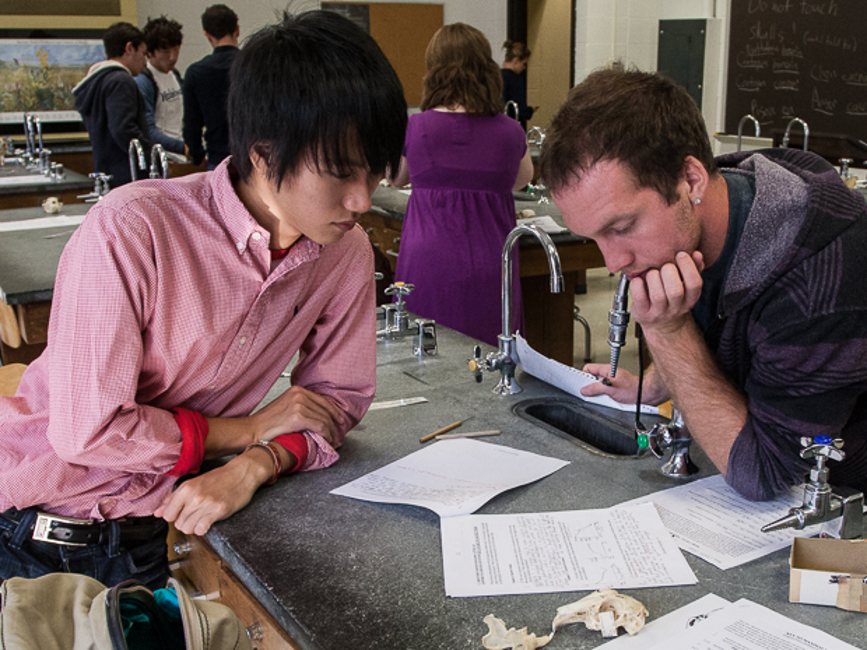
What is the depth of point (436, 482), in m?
1.51
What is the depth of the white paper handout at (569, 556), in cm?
127.1
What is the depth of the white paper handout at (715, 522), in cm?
136.4
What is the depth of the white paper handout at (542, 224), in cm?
391.4
